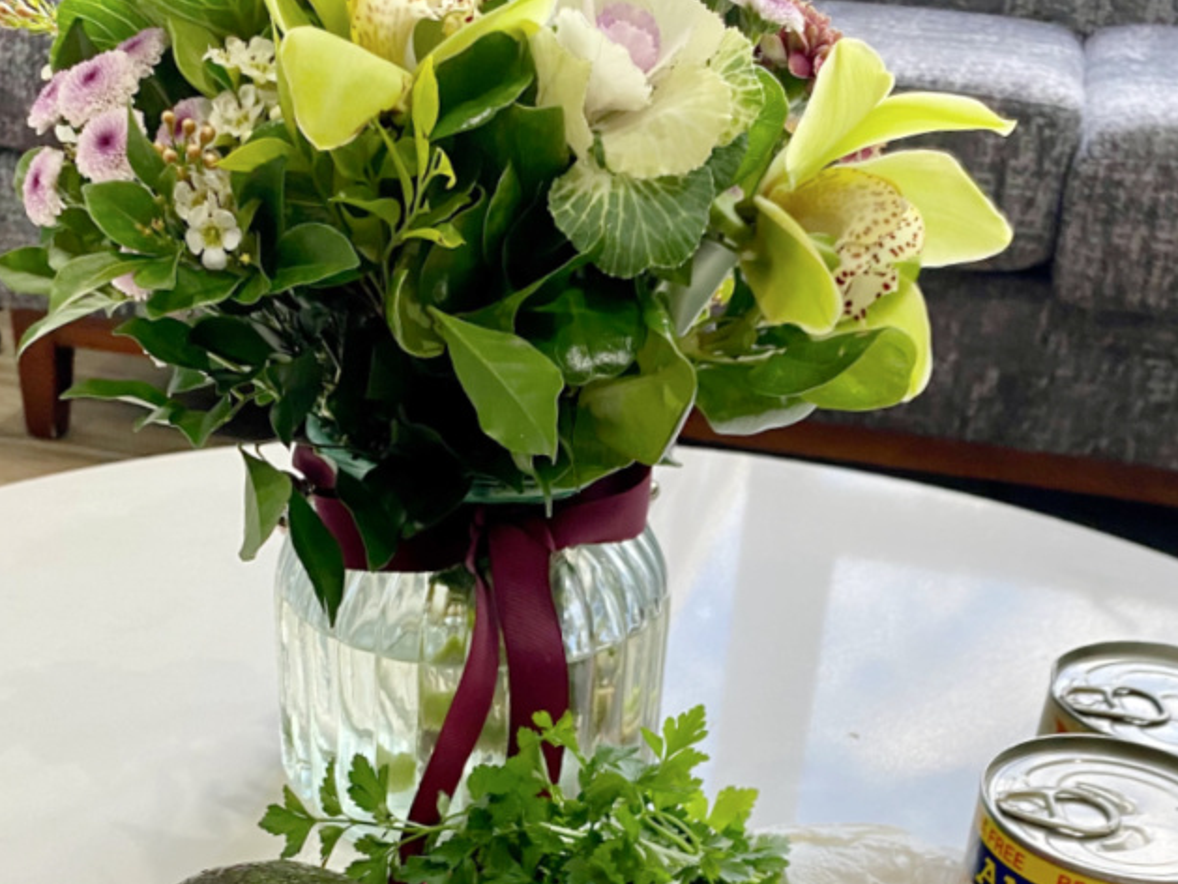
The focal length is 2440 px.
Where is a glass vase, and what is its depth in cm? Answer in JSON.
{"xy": [426, 660], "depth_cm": 79.5}
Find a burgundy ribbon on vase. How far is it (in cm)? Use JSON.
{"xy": [500, 604], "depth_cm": 75.4}
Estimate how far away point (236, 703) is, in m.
0.926
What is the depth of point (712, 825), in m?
0.764
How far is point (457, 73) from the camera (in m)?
0.638
